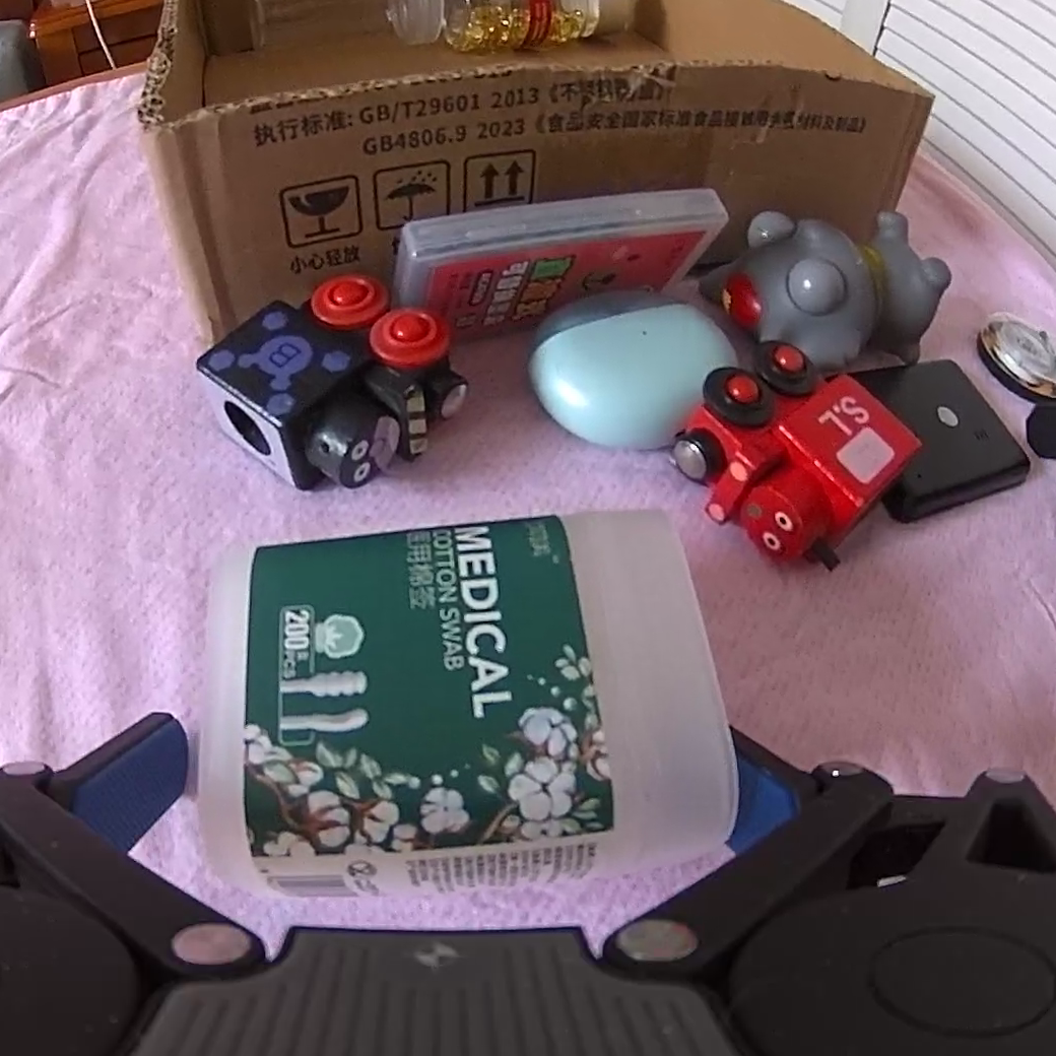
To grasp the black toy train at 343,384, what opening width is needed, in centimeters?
Close to 6.0 cm.
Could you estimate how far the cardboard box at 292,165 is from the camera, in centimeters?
It's 16.7 cm away.
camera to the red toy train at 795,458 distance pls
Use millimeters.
Roughly 165 mm.
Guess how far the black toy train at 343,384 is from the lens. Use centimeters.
Looks like 17.3 cm.
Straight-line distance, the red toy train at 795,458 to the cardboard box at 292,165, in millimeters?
It's about 141 mm.
